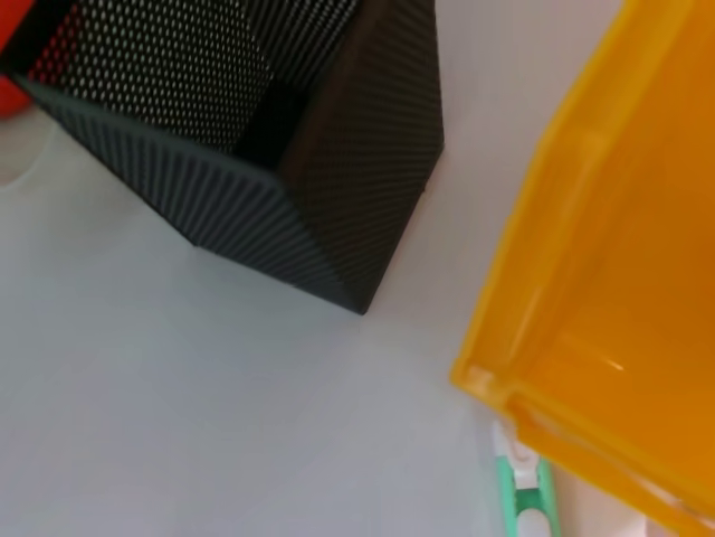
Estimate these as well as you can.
- How much is the distance from the point at (541, 342) to the yellow trash can at pixel (603, 280)? Round it.
- Approximately 3 cm
- How much is the distance from the point at (588, 137) to the point at (370, 352)? Round it.
- Approximately 13 cm
- How much is the distance from the point at (324, 238) to the point at (99, 347)? Round it.
- Approximately 12 cm
- How much is the distance from the point at (299, 301) to the point at (28, 63)? Round it.
- Approximately 11 cm
- Does the point at (28, 63) or the point at (541, 342) sit farther from the camera?
- The point at (541, 342)
